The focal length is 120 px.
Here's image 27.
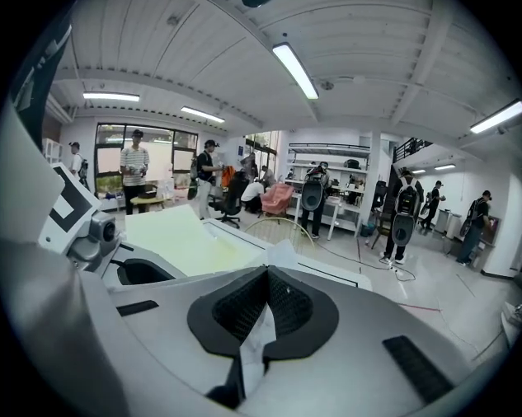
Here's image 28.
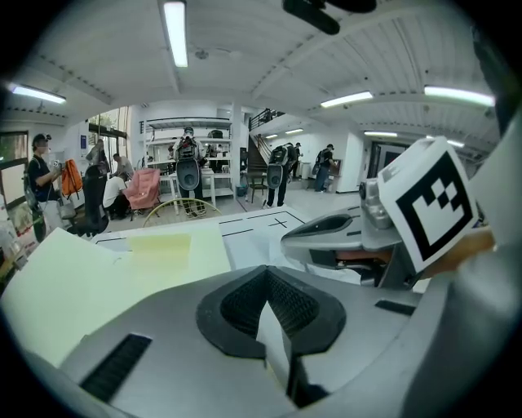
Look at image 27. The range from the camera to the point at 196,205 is 11.4 ft.
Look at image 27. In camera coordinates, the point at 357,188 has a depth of 7.2 ft.
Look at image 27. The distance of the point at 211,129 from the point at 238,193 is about 11.8 ft.
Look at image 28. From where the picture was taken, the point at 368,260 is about 0.3 ft away.
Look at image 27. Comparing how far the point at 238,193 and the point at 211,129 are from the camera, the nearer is the point at 238,193.
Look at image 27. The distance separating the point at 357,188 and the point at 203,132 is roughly 16.9 ft.
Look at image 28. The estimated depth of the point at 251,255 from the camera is 0.9 ft.
